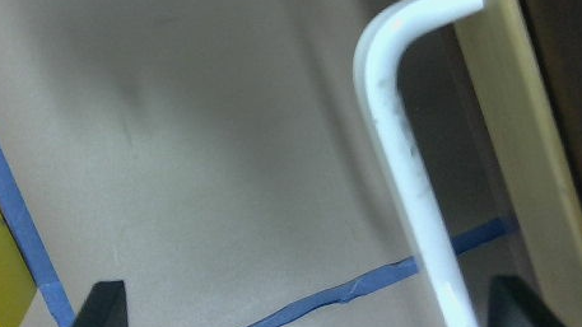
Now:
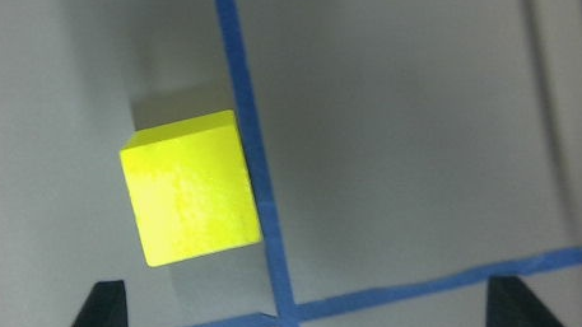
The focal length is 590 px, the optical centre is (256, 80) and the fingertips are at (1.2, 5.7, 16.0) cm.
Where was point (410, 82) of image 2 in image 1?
[184, 127]
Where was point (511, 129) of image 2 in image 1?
[303, 155]
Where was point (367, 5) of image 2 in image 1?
[119, 54]
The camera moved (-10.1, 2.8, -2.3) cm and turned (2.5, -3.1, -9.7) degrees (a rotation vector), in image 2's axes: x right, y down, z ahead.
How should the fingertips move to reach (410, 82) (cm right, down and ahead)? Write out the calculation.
Same point in image 1: (184, 127)
Lens distortion: small
With the camera's turn undone = (184, 127) rotated by (-2.5, 3.1, 9.7) degrees = (207, 142)
Disparity in x = 207 - 410 = -203 px
Pixels from centre = 207 - 256 = -49 px
Depth = (focal length · move right - pixels from centre · move ahead) / disparity = (590 · (-10.1) - (-49) · (-2.3)) / (-203) = (-5959 - 112.7) / (-203) = -6071.7 / (-203) = 29.9 cm
Right of the camera = (x - centre x) · depth / focal length = (410 - 256) · 29.9 / 590 = 7.8 cm
Down from the camera = (y - centre y) · depth / focal length = (82 - 80) · 29.9 / 590 = 0.1 cm
From the fingertips = (right, down, depth) - fingertips = (7.8, 0.1, 29.9) - (1.2, 5.7, 16.0) = (6.6, -5.6, 13.9) cm
Between the fingers? no
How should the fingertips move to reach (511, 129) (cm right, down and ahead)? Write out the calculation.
Same point in image 1: (303, 155)
Lens distortion: small
With the camera's turn undone = (303, 155) rotated by (-2.5, 3.1, 9.7) degrees = (320, 191)
Disparity in x = 320 - 511 = -191 px
Pixels from centre = 320 - 256 = 64 px
Depth = (focal length · move right - pixels from centre · move ahead) / disparity = (590 · (-10.1) - 64 · (-2.3)) / (-191) = (-5959 - (-147.2)) / (-191) = -5811.8 / (-191) = 30.4 cm
Right of the camera = (x - centre x) · depth / focal length = (511 - 256) · 30.4 / 590 = 13.1 cm
Down from the camera = (y - centre y) · depth / focal length = (129 - 80) · 30.4 / 590 = 2.5 cm
From the fingertips = (right, down, depth) - fingertips = (13.1, 2.5, 30.4) - (1.2, 5.7, 16.0) = (11.9, -3.2, 14.4) cm
Between the fingers? no
